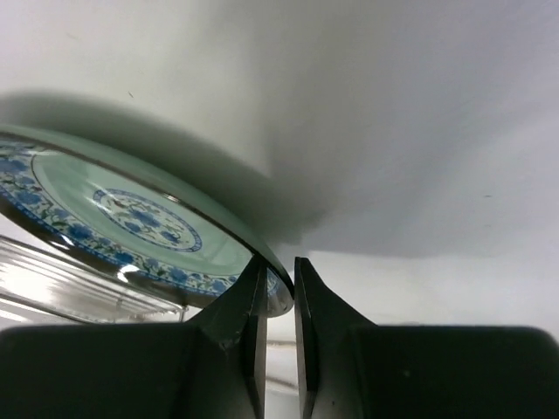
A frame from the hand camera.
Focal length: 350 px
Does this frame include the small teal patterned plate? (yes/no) Yes
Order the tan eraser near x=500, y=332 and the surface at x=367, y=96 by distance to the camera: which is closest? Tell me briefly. I don't see any tan eraser in this image.
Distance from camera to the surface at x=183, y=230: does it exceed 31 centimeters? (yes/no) No
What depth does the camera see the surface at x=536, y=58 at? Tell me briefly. The camera is separated from the surface at x=536, y=58 by 6.2 centimeters.
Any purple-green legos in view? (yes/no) No
